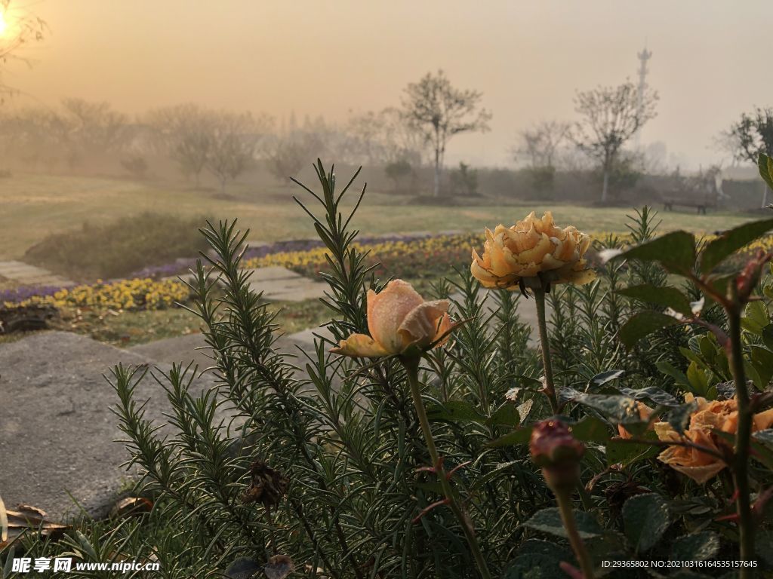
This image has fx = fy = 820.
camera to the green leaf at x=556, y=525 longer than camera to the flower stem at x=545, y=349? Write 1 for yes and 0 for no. 0
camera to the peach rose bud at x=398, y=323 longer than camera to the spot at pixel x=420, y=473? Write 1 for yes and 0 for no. 0
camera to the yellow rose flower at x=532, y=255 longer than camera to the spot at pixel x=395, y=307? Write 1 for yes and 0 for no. 1
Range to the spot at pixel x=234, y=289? It's about 673 millimetres away.
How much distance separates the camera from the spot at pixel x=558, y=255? That's 598 millimetres.
